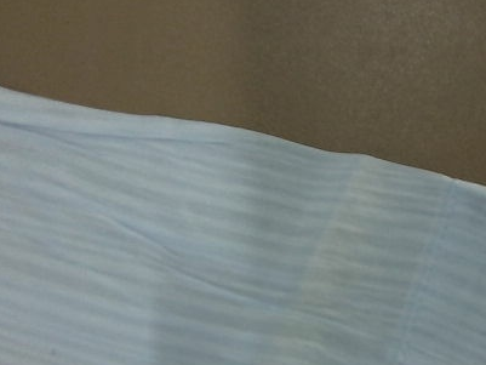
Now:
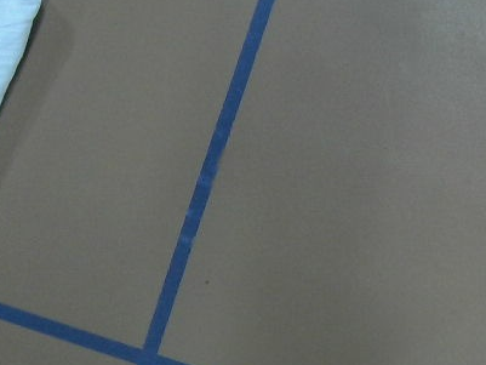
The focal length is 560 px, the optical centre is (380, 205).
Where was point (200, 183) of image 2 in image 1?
out of view
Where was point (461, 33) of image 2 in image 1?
out of view
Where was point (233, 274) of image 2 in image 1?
out of view
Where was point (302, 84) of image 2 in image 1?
out of view
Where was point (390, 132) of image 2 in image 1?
out of view
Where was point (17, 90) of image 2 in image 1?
out of view
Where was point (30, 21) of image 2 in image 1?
out of view
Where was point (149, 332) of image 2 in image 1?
out of view
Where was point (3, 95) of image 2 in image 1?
out of view
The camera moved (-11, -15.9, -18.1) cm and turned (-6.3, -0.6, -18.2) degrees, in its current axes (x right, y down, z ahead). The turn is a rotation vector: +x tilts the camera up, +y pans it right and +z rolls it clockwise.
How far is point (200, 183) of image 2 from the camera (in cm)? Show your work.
In image 1: out of view, so can't triangulate
Depth by eye ~ 35.1 cm
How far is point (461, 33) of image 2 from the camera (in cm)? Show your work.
In image 1: out of view, so can't triangulate
Depth by eye ~ 35.1 cm
